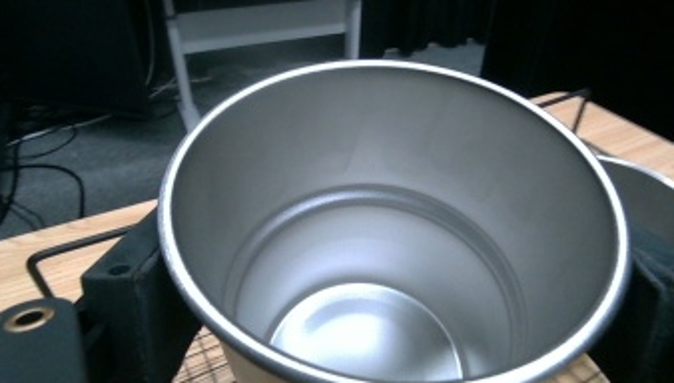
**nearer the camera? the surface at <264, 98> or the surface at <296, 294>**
surface at <264, 98>

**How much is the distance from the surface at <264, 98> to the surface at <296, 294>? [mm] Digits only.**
60

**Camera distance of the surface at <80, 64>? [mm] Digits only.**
1395

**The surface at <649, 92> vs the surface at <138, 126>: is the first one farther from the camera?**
nope

